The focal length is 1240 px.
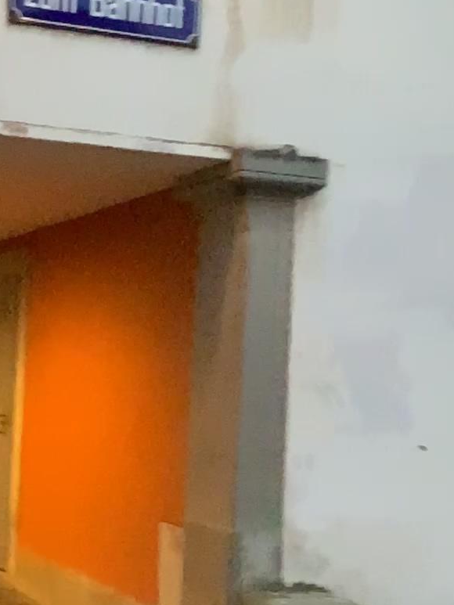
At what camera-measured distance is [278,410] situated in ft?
16.3

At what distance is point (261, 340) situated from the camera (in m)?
4.98

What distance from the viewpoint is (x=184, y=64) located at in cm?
483

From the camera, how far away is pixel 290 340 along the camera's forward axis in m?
4.98

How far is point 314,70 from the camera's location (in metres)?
5.05

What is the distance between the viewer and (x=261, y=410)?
4.97 meters
